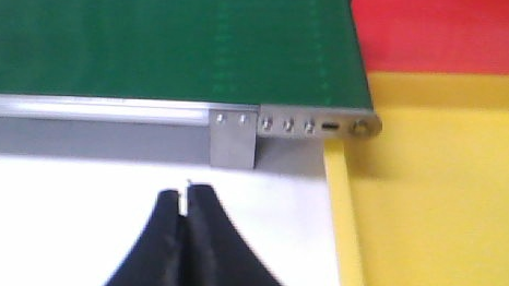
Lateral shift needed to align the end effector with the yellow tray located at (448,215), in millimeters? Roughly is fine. Right: 179 mm
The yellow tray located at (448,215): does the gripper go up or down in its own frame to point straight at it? Down
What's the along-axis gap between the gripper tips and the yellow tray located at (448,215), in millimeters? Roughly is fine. 221 mm
